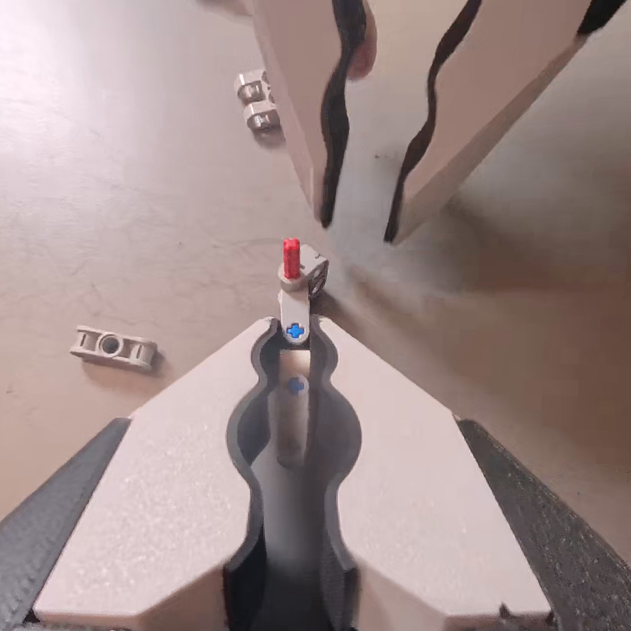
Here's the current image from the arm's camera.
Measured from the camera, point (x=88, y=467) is 8 cm away.
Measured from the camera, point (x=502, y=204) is 18 cm away.
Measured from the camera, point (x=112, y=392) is 15 cm away.
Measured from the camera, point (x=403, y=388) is 10 cm away.
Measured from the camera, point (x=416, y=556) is 7 cm away.
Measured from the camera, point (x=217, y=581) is 6 cm away.
